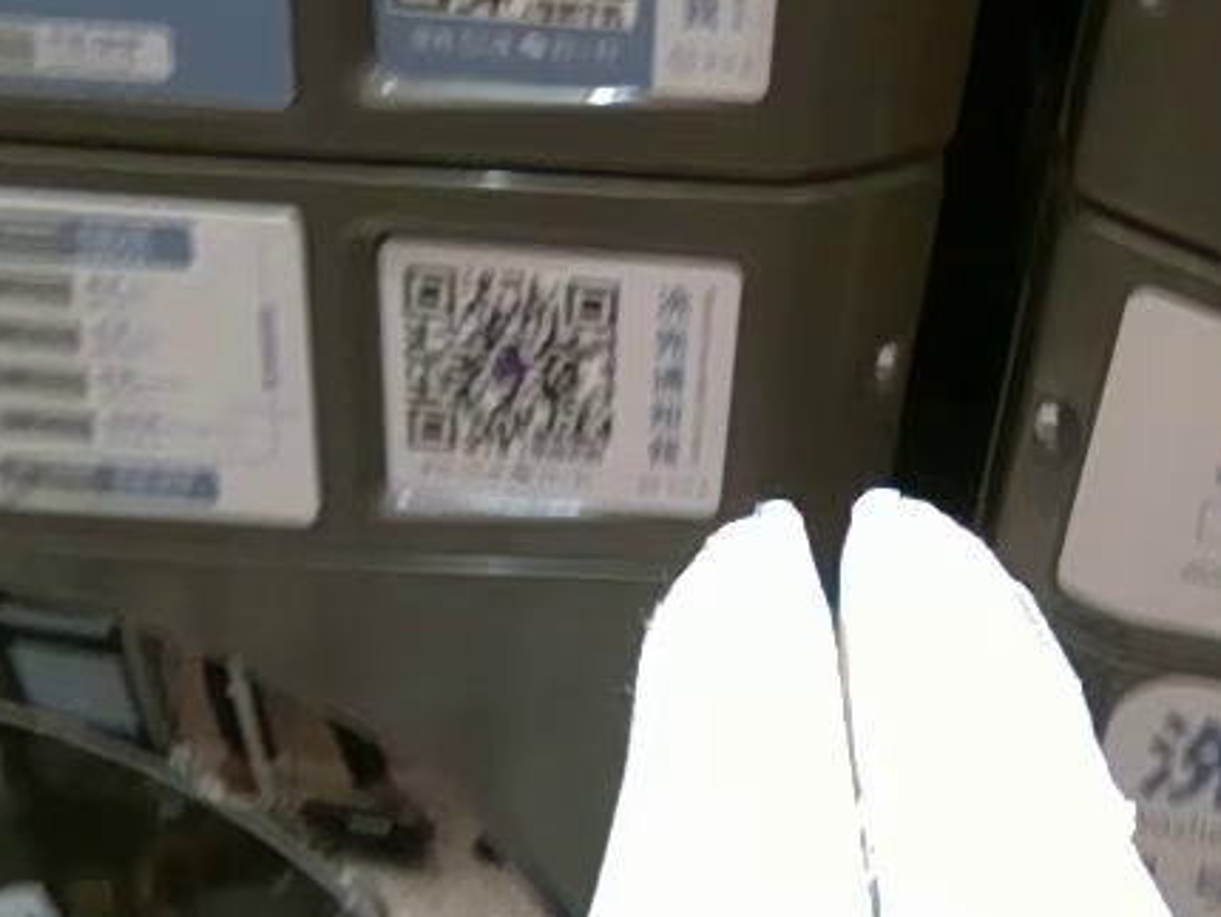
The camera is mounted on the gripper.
The QR sticker at (549, 350) has a width of 98 mm.
Measured from the camera, the QR sticker at (549, 350) is 531 mm away.
